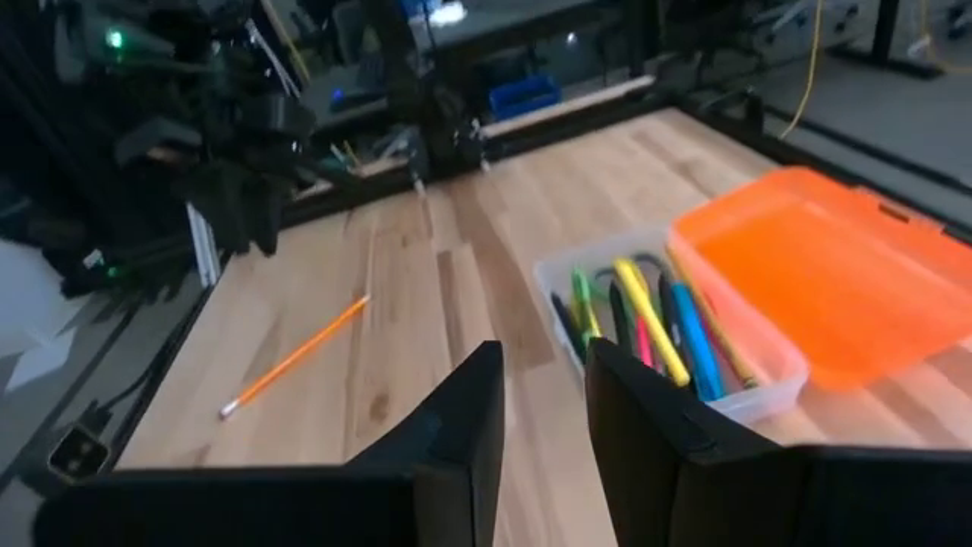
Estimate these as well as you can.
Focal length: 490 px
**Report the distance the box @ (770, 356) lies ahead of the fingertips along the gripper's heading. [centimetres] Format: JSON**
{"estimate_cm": 19.6}

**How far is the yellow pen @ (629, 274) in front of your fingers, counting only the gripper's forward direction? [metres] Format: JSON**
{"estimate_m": 0.293}

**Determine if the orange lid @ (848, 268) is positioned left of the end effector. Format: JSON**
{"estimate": false}

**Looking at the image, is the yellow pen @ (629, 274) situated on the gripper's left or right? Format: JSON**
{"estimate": "right"}

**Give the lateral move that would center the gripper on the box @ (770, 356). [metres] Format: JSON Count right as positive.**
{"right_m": 0.177}

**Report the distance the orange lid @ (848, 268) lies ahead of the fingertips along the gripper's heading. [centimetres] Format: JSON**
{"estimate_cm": 26.1}

